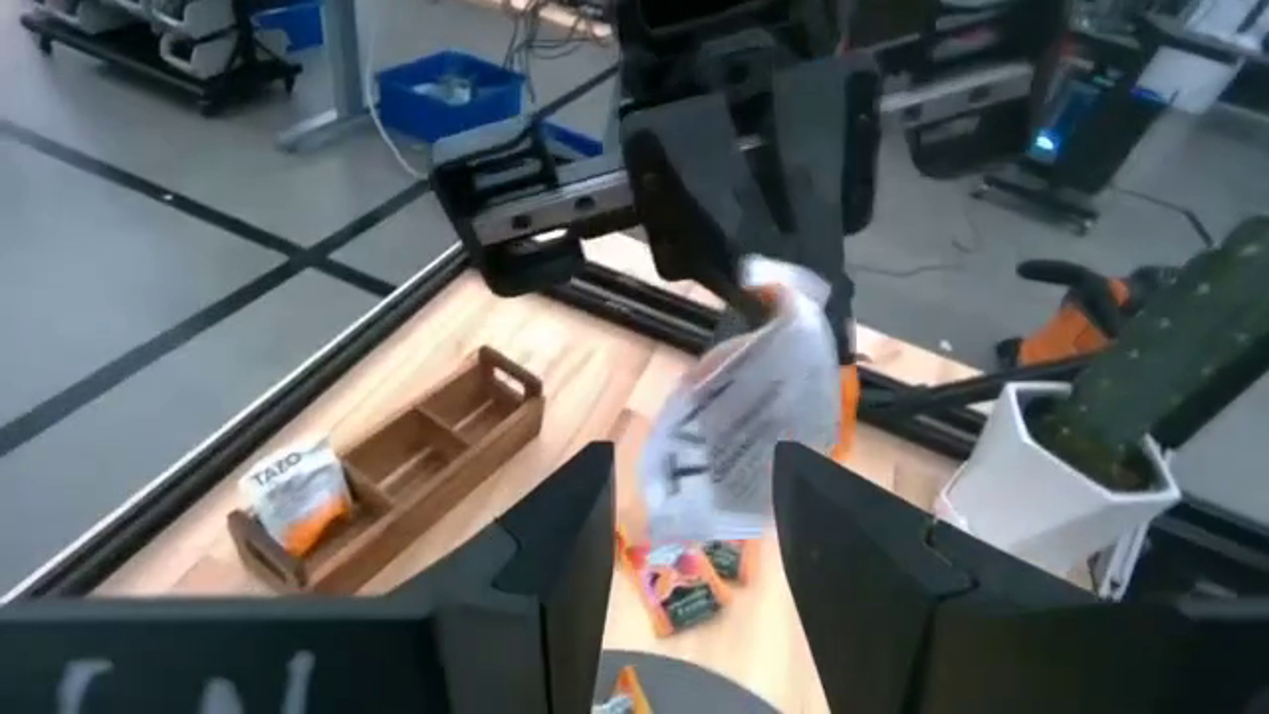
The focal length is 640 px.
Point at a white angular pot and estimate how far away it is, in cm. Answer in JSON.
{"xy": [1020, 498], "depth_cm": 53.1}
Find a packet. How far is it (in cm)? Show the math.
Pixel: (292, 486)
Endpoints: (276, 453), (322, 530)
Size in the image = sqrt((322 - 276)**2 + (530 - 453)**2) = 90 px
True size ~ 6.5 cm
Distance = focal length * true size / size in the image = 640 * 6.5 / 90 = 46.2 cm
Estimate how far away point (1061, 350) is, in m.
1.98
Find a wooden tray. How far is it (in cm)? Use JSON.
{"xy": [451, 437], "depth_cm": 52.5}
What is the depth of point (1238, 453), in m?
2.23
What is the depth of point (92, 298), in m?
1.77
